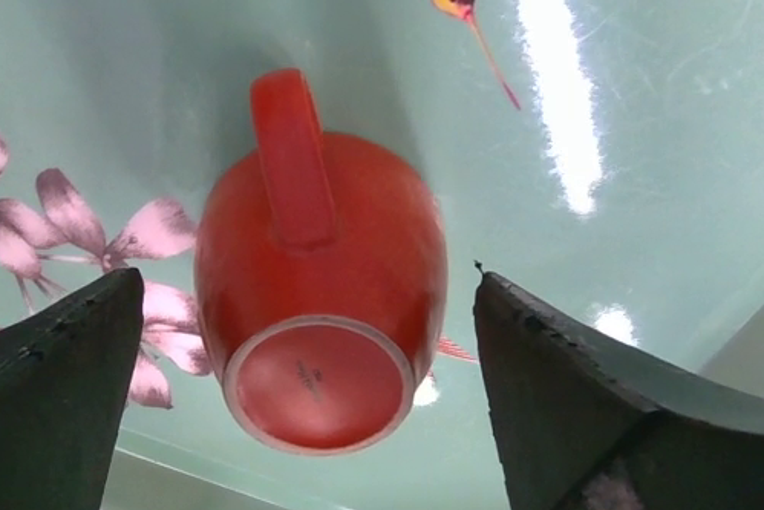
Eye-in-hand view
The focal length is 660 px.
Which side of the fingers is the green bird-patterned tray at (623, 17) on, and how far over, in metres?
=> Roughly 0.073 m right.
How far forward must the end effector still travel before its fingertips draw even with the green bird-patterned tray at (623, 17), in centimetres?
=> 4.7 cm forward.
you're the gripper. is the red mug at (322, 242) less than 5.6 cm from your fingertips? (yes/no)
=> Yes.
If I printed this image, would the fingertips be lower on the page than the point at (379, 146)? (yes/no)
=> Yes.
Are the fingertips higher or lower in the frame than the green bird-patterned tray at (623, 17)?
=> The fingertips are lower in the frame.
